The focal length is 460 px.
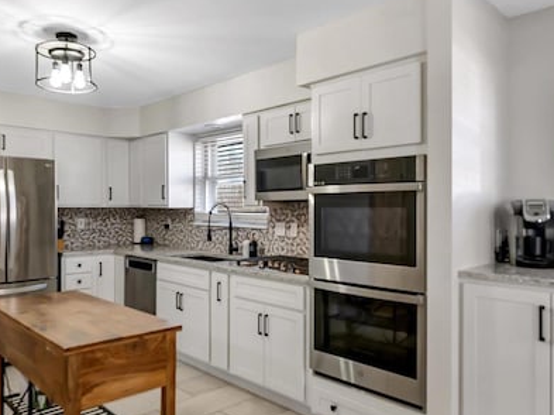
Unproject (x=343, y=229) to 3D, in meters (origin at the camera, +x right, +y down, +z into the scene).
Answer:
(0.38, 0.13, 2.66)

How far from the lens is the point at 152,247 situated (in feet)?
17.1

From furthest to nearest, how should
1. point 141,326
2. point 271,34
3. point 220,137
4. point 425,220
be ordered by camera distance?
point 220,137
point 271,34
point 425,220
point 141,326

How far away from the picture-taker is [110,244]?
5363 mm

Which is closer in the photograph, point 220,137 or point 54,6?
point 54,6

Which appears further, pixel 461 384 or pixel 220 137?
pixel 220 137

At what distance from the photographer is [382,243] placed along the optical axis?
8.12 feet

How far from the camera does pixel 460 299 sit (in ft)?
7.39

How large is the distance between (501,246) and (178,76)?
9.24 ft

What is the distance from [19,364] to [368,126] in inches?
82.3

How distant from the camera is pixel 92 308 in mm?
2258

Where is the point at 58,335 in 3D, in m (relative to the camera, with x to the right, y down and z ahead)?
(-0.86, 0.50, 1.81)

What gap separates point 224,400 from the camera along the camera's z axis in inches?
131

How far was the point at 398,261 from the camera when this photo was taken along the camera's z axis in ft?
7.90

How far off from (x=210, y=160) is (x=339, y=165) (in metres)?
2.45

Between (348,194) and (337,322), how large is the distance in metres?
0.75

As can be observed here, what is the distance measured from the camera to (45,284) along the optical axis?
4.20 metres

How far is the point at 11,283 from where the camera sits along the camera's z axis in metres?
4.01

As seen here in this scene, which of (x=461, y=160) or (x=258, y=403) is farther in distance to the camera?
(x=258, y=403)

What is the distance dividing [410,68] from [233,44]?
4.37 ft

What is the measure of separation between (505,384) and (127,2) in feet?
8.89

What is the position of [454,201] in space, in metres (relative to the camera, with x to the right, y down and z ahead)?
(0.85, -0.03, 2.21)

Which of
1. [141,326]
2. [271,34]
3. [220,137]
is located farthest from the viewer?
[220,137]
